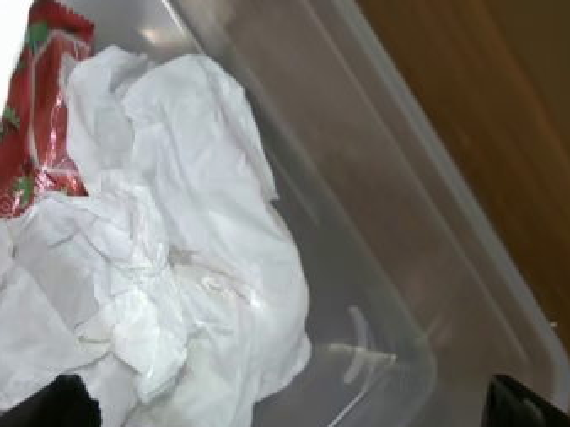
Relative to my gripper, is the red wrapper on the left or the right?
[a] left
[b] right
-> [a] left
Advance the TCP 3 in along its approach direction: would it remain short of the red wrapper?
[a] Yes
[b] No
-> [a] Yes
